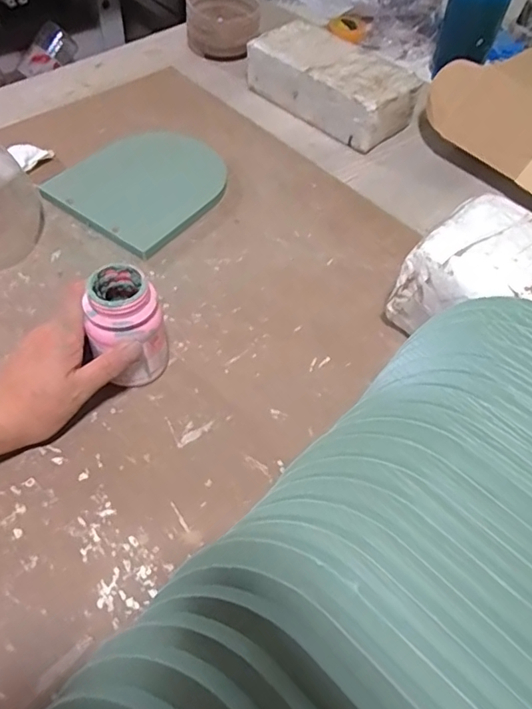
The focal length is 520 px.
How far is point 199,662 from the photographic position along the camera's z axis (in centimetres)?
23.3

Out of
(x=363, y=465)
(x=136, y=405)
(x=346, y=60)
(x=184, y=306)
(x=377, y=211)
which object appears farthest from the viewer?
(x=346, y=60)

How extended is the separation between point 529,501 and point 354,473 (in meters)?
0.090

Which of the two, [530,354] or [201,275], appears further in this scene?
[201,275]

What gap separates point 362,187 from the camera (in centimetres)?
60.5

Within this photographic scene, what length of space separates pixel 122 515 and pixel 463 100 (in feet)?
1.861

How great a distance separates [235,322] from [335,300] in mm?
98

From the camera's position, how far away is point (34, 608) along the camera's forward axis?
1.071ft

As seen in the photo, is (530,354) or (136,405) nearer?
(530,354)

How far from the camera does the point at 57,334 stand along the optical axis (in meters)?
0.370

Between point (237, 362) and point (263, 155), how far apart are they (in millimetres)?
295

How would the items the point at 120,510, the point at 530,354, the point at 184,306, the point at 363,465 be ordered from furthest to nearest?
the point at 184,306 → the point at 120,510 → the point at 530,354 → the point at 363,465

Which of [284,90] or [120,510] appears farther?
[284,90]

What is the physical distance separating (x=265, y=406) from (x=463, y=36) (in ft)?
2.011

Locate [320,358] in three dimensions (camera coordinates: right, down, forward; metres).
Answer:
(0.047, 0.003, 0.454)

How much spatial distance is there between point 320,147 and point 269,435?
40.7 cm

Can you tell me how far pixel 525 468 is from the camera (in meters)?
0.282

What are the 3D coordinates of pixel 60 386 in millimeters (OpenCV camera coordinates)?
(-142, 22, 363)

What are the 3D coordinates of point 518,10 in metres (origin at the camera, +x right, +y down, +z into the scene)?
(0.388, -0.529, 0.805)

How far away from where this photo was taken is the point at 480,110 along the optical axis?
590 mm

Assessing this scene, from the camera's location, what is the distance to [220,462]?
39.0 centimetres

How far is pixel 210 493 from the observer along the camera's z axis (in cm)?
37.7

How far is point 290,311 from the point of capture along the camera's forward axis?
48.0cm
